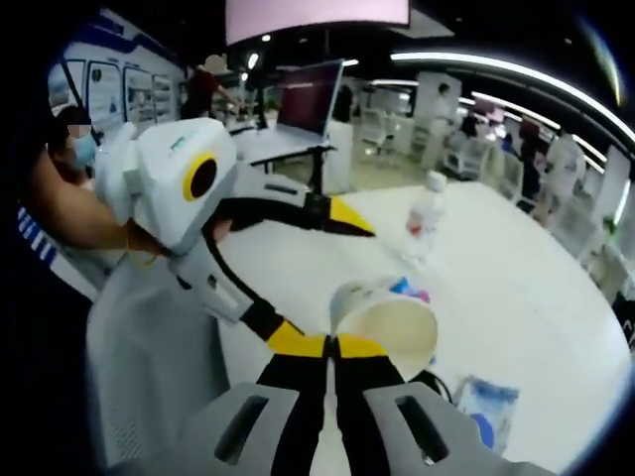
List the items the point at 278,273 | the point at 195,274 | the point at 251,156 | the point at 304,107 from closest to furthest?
the point at 195,274 < the point at 278,273 < the point at 251,156 < the point at 304,107

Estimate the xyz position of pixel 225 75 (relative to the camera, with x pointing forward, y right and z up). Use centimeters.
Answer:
(294.5, -210.5, 342.2)

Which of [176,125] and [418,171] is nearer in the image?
[176,125]

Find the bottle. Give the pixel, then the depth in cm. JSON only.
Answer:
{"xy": [426, 223], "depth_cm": 32.9}

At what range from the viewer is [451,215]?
0.556m

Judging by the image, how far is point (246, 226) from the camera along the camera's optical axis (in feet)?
1.533

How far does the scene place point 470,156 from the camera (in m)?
2.227

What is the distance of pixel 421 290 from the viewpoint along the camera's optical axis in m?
0.342

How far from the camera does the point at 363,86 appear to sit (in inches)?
172.90

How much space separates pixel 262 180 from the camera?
15.3cm

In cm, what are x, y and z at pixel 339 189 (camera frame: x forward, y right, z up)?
(219.4, 13.1, 54.6)

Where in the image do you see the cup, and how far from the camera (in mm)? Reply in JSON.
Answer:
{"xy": [387, 322], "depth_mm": 120}

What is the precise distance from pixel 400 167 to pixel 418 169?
14.17 inches

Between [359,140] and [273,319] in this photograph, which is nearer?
[273,319]

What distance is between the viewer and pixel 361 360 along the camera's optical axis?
77mm

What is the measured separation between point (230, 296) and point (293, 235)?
13.02 inches

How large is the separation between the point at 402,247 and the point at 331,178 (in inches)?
68.99

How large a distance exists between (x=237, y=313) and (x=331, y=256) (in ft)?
0.952

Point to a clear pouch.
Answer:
(485, 407)

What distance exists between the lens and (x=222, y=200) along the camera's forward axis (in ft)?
0.447
